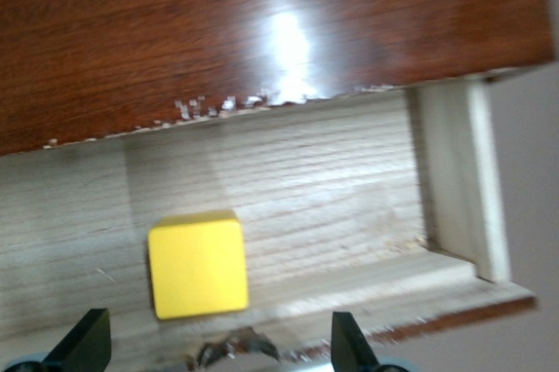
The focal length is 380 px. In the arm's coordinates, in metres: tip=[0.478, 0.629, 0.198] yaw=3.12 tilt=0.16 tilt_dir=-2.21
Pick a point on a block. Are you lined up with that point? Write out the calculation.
Block: at (197, 265)
Spot straight below the gripper: (222, 297)
Offset right in the image ≈ -0.012 m
Offset up in the image ≈ 0.018 m
Image right, in the arm's axes = (cos(yaw), sin(yaw)) = (cos(3.12), sin(3.12)) = (-1.000, 0.022)
Image up, in the arm's axes = (-sin(yaw), cos(yaw)) = (-0.022, -1.000)
Move = offset right × image right + offset up × image up = -0.012 × (-1.000, 0.022) + 0.018 × (-0.022, -1.000) = (0.012, -0.018) m
New position = tip + move = (0.478, 0.629) + (0.012, -0.018) = (0.490, 0.611) m
Length of the move = √(0.012² + (-0.018)²) = 0.022 m
Lined up (within 0.02 m)? 0.022 ≥ 0.02, so no
